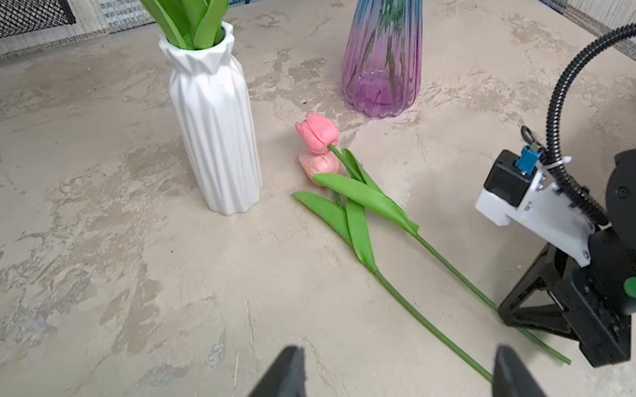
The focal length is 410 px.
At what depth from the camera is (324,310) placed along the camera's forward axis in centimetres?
38.4

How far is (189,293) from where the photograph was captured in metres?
0.401

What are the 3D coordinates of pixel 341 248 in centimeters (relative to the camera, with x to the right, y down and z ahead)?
(2.6, 4.4, 41.7)

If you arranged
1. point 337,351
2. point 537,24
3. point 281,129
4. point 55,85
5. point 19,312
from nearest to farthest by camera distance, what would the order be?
point 337,351
point 19,312
point 281,129
point 55,85
point 537,24

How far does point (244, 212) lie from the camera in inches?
17.34

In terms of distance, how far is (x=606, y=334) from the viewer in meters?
0.260

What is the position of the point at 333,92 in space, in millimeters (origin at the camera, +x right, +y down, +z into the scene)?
(22, -137, 551)

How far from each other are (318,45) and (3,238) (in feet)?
1.341

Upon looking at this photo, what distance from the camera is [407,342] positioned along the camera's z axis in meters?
0.363

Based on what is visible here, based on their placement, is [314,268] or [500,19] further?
[500,19]

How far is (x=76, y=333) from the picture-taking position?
1.275 ft

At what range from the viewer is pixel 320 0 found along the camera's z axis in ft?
2.251

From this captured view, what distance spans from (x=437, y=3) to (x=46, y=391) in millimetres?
700

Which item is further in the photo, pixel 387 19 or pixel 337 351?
pixel 387 19

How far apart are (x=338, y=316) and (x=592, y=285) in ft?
0.687

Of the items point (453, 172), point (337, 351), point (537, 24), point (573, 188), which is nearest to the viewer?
point (573, 188)

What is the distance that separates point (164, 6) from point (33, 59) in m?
0.410

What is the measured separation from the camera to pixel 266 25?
638 mm

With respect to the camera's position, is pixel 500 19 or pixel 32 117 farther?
pixel 500 19

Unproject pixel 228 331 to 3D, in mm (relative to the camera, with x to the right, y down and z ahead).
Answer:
(-69, 100, 380)

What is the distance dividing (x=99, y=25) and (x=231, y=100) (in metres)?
0.402

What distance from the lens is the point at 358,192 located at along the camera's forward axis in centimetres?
41.2

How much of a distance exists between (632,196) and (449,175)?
26.7cm
